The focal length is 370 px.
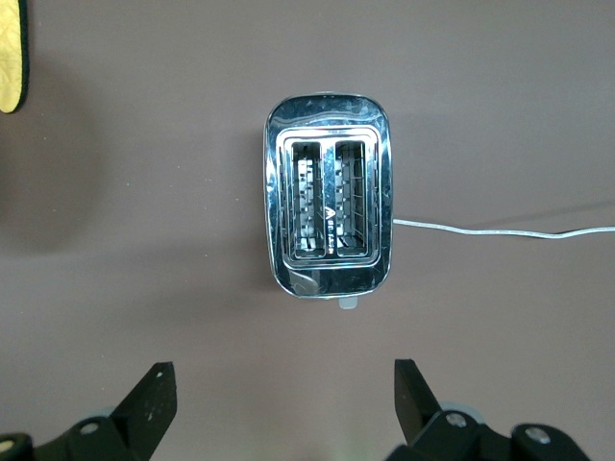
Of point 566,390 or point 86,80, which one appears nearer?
point 86,80

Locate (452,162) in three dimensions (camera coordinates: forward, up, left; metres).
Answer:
(0.621, 0.116, -0.239)

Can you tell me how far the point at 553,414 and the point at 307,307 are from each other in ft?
1.67

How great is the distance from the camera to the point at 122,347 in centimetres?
64.4

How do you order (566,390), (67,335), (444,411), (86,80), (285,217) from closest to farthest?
(444,411)
(285,217)
(86,80)
(67,335)
(566,390)

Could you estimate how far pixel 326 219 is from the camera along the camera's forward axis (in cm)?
45.1

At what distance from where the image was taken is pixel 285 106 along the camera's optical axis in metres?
0.43

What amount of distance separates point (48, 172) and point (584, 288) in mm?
942

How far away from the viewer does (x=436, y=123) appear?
2.007 ft

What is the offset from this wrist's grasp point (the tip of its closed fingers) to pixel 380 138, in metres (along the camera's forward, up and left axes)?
(0.276, 0.170, -0.094)

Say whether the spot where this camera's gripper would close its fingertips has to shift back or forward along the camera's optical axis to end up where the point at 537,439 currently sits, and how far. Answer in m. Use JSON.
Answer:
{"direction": "back", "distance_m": 0.070}

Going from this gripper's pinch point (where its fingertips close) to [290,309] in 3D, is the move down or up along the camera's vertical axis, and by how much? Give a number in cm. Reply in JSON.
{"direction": "down", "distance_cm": 7.6}

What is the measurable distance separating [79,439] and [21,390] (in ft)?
2.42

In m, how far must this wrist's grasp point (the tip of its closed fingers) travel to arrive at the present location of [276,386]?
0.55

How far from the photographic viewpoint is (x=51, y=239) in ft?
2.01

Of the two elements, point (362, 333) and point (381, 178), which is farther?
point (362, 333)

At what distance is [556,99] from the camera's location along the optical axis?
0.61m

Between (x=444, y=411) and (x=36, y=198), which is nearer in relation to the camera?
(x=444, y=411)

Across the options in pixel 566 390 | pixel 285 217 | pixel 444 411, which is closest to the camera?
pixel 444 411

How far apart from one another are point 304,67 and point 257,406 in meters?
0.59

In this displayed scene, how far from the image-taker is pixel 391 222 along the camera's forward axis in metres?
0.46

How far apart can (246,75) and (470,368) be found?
64.2 cm

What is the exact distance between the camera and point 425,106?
0.61 meters

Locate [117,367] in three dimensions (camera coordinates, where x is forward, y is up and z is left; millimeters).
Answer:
(649, -238, 338)

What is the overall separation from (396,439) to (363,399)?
0.10 meters

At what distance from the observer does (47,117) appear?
59.1cm

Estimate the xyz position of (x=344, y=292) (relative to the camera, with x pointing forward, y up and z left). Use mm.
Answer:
(463, -75, -43)
